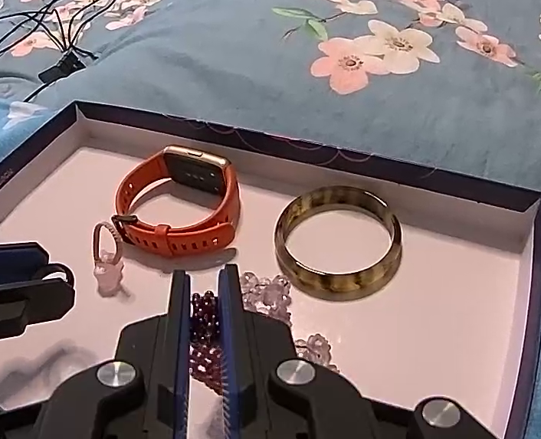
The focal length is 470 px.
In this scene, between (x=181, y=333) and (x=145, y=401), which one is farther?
(x=181, y=333)

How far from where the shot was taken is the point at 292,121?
0.44 meters

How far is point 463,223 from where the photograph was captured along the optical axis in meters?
0.23

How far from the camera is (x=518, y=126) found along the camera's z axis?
38.2 centimetres

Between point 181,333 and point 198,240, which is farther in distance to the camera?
point 198,240

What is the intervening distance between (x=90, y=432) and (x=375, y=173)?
0.20m

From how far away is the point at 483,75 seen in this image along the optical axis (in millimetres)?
449

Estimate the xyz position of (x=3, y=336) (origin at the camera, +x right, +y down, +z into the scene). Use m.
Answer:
(-0.091, 0.044, 0.142)

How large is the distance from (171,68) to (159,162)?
0.27 meters

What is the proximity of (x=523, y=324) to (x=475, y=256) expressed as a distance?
4.9 cm

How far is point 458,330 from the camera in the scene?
0.630ft

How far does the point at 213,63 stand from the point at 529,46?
425 millimetres

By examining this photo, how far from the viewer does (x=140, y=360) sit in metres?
0.09

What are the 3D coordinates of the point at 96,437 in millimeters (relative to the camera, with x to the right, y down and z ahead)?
(-25, 34, 62)

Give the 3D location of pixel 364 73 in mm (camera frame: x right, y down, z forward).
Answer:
(96, -141, 444)

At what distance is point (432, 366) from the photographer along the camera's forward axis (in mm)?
183

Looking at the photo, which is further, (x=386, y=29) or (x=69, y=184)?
(x=386, y=29)

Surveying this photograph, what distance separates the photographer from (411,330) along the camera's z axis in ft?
0.64

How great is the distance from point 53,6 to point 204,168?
84.7cm

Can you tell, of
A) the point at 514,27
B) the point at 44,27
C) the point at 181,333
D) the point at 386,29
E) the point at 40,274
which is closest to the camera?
the point at 181,333

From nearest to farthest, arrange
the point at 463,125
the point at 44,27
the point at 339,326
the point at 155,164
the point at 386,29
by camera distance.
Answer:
the point at 339,326
the point at 155,164
the point at 463,125
the point at 386,29
the point at 44,27

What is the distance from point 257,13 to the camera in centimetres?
52.6

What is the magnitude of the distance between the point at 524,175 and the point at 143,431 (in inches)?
14.84
